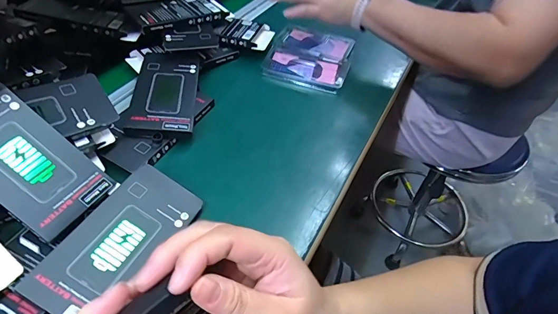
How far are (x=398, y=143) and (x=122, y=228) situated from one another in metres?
0.625

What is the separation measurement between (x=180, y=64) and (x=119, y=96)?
0.096m

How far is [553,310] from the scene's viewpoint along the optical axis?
0.759 feet

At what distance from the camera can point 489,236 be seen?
3.613 feet

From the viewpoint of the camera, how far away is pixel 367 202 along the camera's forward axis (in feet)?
3.971

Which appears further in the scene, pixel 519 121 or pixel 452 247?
pixel 452 247

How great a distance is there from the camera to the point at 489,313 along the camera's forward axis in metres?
0.307

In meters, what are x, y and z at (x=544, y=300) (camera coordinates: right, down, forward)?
(0.183, 0.099, 0.245)

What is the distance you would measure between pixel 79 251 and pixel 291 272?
0.203m

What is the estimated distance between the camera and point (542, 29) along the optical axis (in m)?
0.436

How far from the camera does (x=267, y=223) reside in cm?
37.6

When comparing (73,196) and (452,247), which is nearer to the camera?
(73,196)

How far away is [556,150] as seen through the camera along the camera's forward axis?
115.0 cm

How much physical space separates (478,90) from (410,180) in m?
0.664

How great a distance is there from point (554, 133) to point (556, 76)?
74.3cm

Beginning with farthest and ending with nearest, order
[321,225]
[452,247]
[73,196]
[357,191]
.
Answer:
[357,191] > [452,247] > [321,225] > [73,196]

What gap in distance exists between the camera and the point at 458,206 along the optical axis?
3.839 ft

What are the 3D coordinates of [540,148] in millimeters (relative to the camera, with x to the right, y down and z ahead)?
(865, -27, 1169)

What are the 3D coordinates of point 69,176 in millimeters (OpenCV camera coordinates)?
(-198, 19, 334)

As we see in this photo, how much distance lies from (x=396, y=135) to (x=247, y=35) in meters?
0.399

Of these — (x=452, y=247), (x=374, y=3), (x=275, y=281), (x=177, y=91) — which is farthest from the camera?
(x=452, y=247)

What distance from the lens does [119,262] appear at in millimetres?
309

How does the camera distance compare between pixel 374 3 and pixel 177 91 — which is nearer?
pixel 177 91
